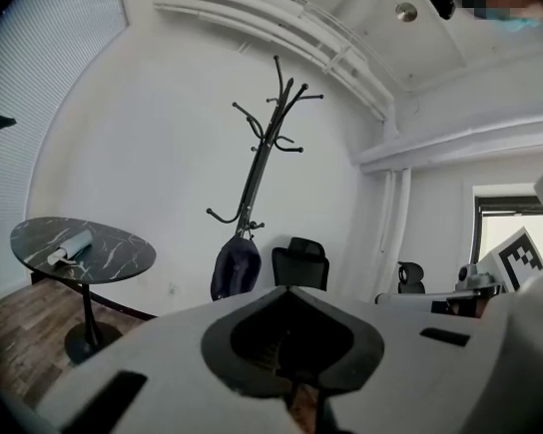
Query: Which object has the greater depth, the surface at (x=186, y=169) or the surface at (x=252, y=255)?
Result: Between the surface at (x=186, y=169) and the surface at (x=252, y=255), the greater distance from the camera belongs to the surface at (x=186, y=169).
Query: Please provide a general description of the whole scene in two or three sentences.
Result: The photo shows an indoor room with white walls, a wood-look floor and white pipes running near the ceiling, seen through a wide-angle lens. A dark coat rack stands near the wall with a dark item hanging from it, with a small dark marbled table to the left and black chairs nearby. A pale surface and a dark gripper fill much of the foreground, and a black-and-white patterned marker is visible at the right.
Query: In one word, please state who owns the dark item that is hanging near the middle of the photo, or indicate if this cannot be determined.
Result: Unknown.
Query: At what distance from the camera does the point at (x=237, y=266) appear?
Result: The point at (x=237, y=266) sits 16.7 in from the camera.
Query: The surface at (x=283, y=101) vs the surface at (x=327, y=209): is the first one nearer the camera? (Y/N)
Result: Y
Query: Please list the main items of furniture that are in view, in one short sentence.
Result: A coat rack, a small table with a dark marbled top, and black chairs are in view.
Query: is the surface at (x=219, y=134) more distant from the lens than the surface at (x=349, y=217)
(Y/N)
Result: N
